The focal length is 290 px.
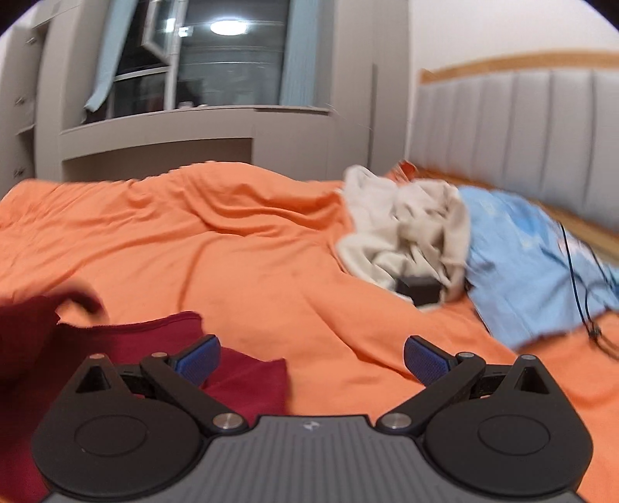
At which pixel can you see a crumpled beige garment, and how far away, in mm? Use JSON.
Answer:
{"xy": [406, 236], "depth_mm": 510}

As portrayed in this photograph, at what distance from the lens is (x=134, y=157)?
1543mm

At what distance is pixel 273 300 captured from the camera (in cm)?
34.7

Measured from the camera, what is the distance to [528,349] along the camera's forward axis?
0.290 meters

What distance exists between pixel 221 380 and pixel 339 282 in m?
0.207

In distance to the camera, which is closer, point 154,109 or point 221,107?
point 221,107

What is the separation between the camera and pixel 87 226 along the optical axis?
2.196 ft

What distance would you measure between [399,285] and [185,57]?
275.2cm

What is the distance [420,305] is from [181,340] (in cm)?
34.3

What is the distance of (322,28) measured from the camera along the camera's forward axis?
1.602m

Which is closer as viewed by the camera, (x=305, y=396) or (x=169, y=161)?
(x=305, y=396)

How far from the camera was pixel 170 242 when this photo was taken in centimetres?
61.8

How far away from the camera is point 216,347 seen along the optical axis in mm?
128

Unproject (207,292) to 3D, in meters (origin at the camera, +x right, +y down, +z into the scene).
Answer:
(-0.148, 0.032, 0.382)

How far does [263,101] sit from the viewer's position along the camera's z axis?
2.258 m

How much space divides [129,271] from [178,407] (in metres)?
0.504

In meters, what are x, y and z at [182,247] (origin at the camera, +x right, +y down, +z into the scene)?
(-0.284, -0.050, 0.581)

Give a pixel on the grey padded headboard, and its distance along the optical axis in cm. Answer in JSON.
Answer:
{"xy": [522, 136], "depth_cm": 64.2}

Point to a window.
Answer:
(232, 58)

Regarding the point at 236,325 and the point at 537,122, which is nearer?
the point at 236,325
